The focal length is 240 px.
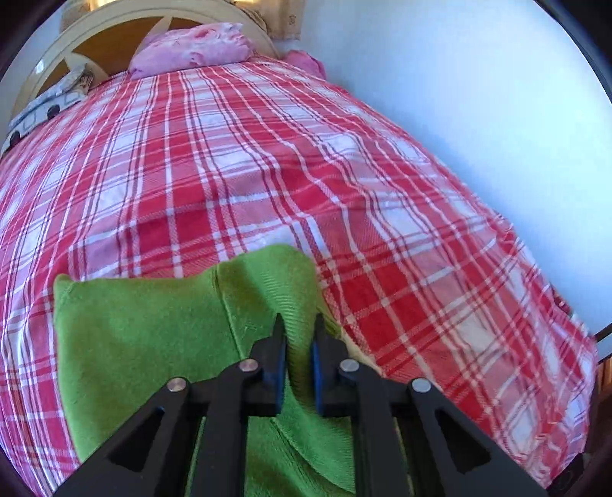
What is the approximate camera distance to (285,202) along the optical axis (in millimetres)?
246

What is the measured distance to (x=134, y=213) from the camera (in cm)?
20.4

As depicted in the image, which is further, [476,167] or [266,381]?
[476,167]

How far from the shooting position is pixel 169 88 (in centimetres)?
47.0

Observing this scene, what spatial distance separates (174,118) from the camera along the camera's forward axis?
0.35 meters

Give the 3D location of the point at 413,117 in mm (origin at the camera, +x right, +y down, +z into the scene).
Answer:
(723, -909, 1142)

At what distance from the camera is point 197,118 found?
352 mm

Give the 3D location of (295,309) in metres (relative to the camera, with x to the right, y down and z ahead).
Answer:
(-0.002, 0.024, 0.112)

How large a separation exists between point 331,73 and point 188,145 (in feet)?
5.63

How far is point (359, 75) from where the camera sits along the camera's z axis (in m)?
1.32

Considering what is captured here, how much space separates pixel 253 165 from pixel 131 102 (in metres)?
0.54

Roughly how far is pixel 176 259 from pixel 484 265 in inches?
14.87

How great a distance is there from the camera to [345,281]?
8.38 inches

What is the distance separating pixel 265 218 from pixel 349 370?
0.607 feet

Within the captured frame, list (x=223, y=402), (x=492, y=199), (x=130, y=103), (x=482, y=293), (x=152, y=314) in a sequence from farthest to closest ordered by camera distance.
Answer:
(x=492, y=199), (x=130, y=103), (x=482, y=293), (x=152, y=314), (x=223, y=402)

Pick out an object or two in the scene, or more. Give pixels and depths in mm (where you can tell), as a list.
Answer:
- pink pillow [191,42]
- white wall [478,96]
- cream headboard [50,57]
- small green knit sweater [153,340]: 113 mm

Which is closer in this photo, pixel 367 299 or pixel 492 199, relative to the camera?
pixel 367 299

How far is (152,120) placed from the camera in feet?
1.12
